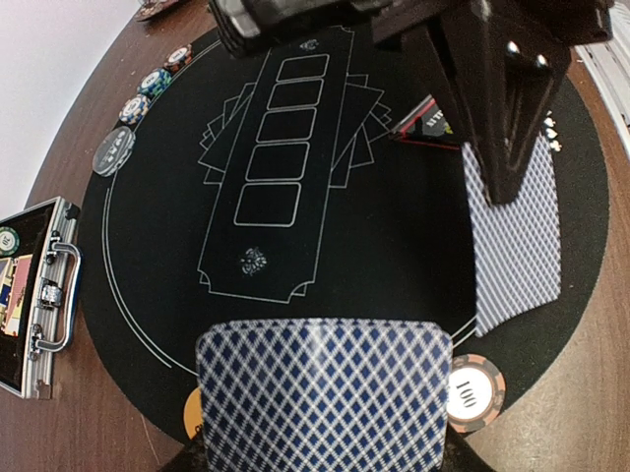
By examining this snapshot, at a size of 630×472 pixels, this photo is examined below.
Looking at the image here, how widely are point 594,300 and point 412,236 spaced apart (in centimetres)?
12.1

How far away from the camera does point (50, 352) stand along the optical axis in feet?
0.771

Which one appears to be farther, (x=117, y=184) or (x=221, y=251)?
(x=117, y=184)

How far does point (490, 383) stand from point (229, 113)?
0.283m

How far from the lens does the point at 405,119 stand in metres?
0.218

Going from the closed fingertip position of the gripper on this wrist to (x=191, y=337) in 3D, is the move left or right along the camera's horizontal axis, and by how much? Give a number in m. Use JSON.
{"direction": "left", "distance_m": 0.090}

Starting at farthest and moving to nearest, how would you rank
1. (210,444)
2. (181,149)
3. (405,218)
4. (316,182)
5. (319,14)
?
1. (181,149)
2. (316,182)
3. (405,218)
4. (319,14)
5. (210,444)

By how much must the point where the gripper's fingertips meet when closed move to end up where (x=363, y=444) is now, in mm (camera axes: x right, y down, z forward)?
(7, -12, -33)

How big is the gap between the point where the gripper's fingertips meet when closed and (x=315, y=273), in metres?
0.111

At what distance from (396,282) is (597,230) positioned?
136 millimetres

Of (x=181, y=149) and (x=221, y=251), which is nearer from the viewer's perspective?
(x=221, y=251)

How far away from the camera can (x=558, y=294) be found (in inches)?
6.11

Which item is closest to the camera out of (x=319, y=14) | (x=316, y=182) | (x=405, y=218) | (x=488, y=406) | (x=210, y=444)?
(x=210, y=444)

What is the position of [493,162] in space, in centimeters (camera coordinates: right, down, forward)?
(6.6, -3.2, 11.4)

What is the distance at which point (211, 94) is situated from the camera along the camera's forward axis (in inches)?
11.51

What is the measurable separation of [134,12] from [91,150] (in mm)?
475

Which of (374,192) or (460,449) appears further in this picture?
(374,192)

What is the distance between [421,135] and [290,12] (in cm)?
15.7

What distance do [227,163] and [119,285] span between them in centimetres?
13.6

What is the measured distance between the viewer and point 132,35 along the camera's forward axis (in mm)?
452

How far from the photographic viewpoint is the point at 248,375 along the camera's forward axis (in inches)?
2.39

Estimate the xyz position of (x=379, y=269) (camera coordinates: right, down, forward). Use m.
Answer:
(0.032, 0.014, 0.189)

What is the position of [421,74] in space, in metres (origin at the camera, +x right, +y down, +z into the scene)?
(0.041, -0.071, 0.121)

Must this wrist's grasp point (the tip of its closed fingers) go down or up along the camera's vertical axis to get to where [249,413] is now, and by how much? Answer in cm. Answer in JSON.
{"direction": "up", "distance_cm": 1.9}

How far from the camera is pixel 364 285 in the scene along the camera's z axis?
18.8 centimetres

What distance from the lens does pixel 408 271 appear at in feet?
0.604

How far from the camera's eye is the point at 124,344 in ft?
0.712
